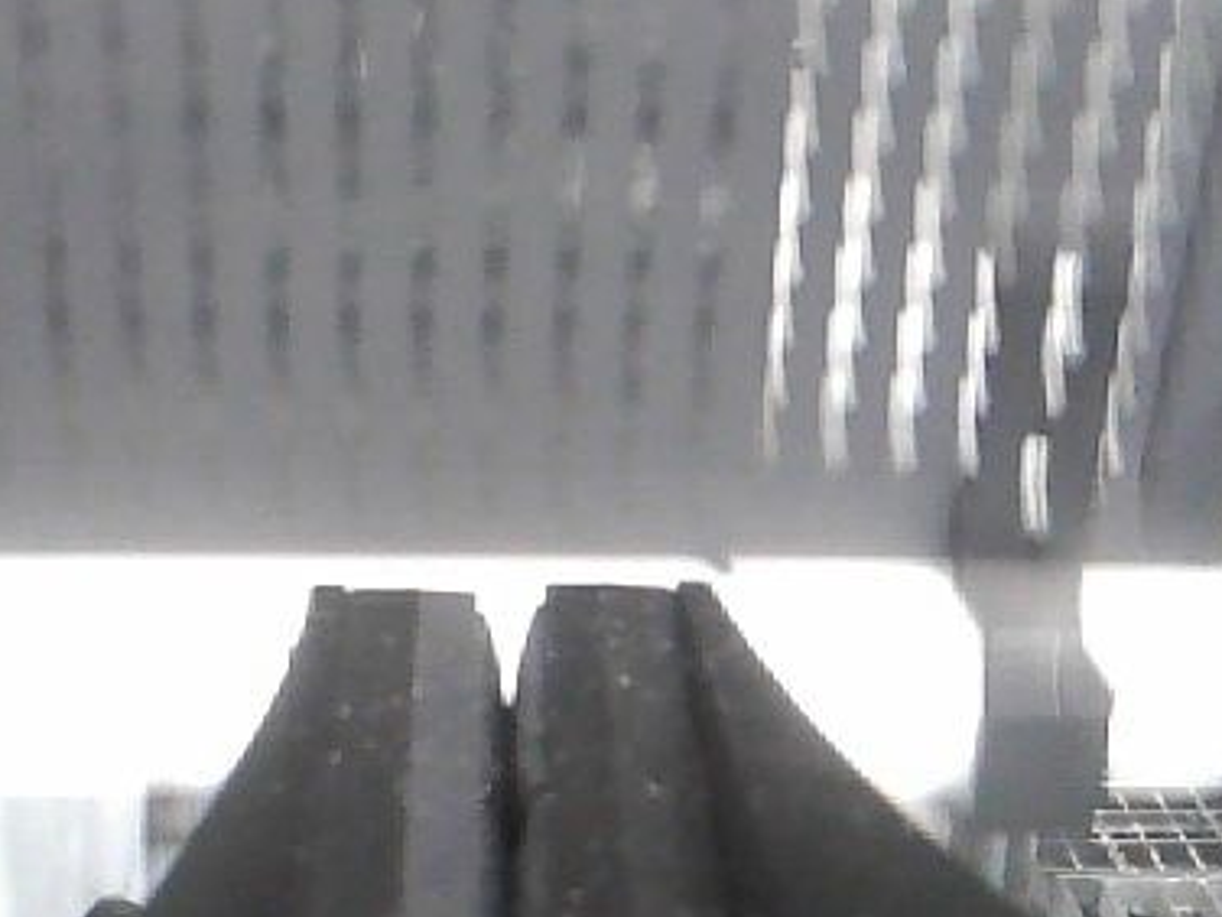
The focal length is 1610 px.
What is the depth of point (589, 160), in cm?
34.7
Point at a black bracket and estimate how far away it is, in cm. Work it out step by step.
Position in the image: (1025, 505)
Opposite edges: (1023, 831), (1045, 253)
Span in pixels = √((1045 − 1023)² + (831 − 253)²) = 578 px
Real span ≈ 13.2 cm
Distance from the camera = focal length × real span / span in pixels = 1610 × 13.2 / 578 = 36.8 cm
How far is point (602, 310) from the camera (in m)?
0.360
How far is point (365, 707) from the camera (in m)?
0.094
